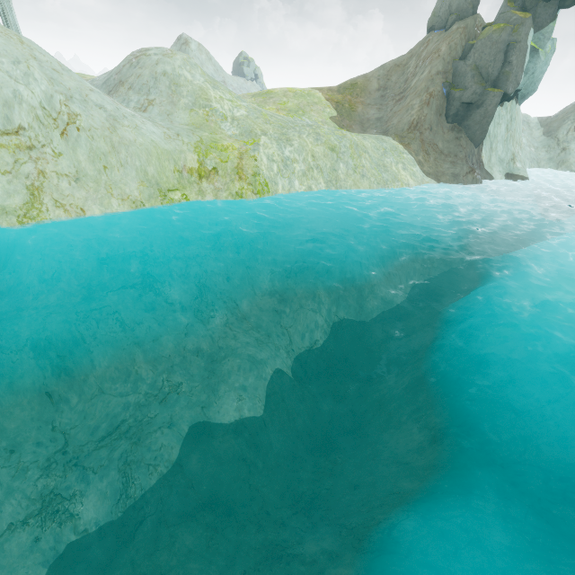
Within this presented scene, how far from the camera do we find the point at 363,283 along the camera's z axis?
64.3 feet

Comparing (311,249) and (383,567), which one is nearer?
(383,567)

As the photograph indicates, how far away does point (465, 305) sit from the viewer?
15.6 m

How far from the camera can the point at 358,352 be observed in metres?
18.8

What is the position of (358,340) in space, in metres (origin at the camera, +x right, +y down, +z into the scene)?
(4.74, 3.49, 19.08)

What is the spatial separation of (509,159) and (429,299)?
25833mm

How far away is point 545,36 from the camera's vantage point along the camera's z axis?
29219 mm

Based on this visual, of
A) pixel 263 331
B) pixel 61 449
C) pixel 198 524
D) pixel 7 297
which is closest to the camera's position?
pixel 198 524

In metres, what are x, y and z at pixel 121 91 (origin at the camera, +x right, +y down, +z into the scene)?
(-12.17, -14.41, 21.11)

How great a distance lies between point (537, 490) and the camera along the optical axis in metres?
7.68

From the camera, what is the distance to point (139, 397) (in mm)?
12164

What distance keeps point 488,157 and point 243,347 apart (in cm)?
3684

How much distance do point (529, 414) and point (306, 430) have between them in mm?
9802

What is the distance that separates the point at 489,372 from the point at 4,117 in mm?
23489

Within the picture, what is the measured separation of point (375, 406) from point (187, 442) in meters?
9.19

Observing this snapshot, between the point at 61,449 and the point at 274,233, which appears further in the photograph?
the point at 274,233

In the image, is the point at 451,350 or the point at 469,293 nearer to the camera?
the point at 451,350

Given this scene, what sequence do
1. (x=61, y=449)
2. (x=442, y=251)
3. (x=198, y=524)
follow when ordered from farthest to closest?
(x=442, y=251) > (x=61, y=449) > (x=198, y=524)

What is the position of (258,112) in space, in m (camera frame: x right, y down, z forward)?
(-2.40, -14.38, 23.66)

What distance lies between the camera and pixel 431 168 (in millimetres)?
29453

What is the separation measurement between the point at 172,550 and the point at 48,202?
1524cm

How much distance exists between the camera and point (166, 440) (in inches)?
425

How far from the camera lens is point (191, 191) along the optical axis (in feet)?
57.8
